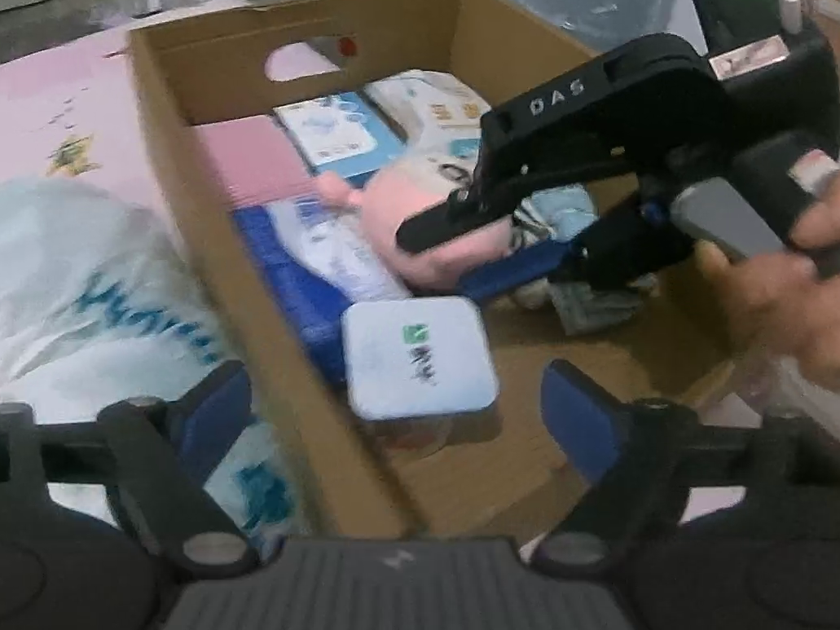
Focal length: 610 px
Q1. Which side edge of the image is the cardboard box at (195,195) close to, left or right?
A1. left

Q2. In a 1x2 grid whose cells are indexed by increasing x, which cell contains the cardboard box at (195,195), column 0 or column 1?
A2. column 0

